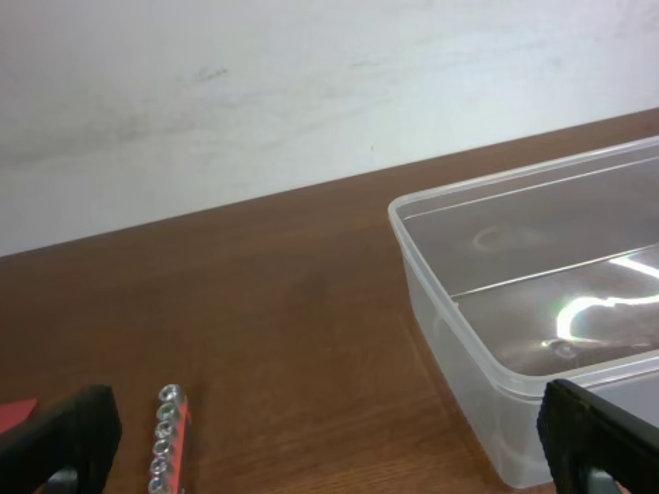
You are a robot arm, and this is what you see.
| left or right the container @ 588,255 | right |
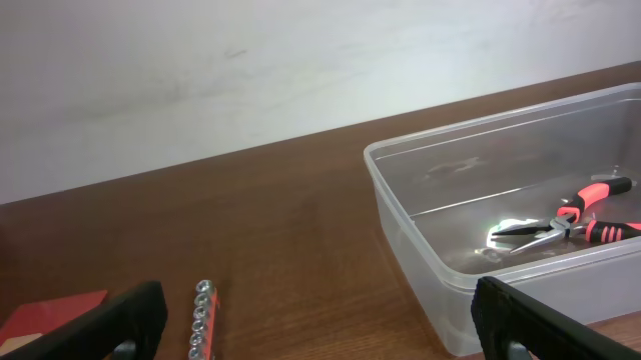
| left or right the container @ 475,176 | right |
